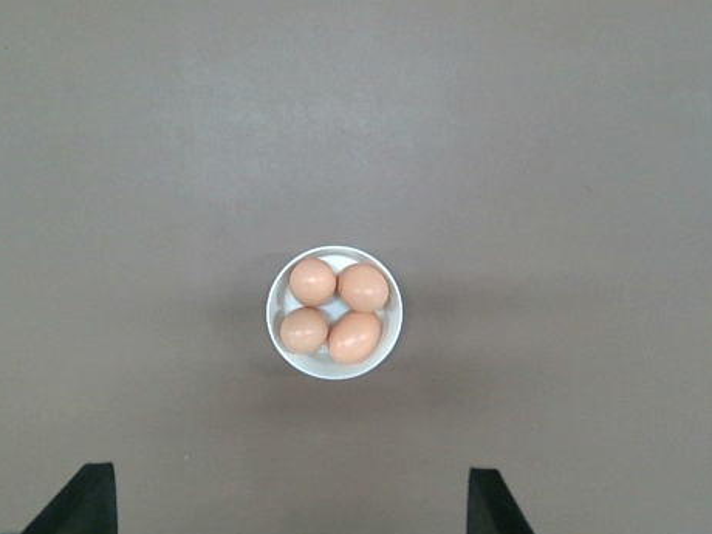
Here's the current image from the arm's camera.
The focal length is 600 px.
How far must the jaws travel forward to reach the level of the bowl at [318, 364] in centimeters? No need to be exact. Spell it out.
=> Thirty-seven centimetres
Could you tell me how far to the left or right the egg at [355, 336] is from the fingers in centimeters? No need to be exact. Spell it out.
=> Right: three centimetres
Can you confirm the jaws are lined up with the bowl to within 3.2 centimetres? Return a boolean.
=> False
